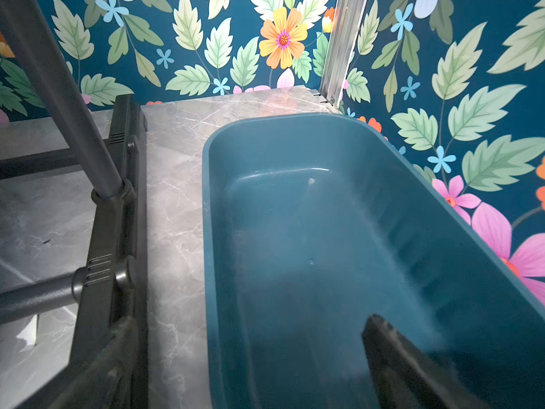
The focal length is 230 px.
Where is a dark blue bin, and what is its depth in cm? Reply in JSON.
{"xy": [333, 238], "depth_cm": 21.4}
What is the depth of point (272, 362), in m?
0.148
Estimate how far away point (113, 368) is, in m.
0.078
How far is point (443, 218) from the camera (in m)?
0.157
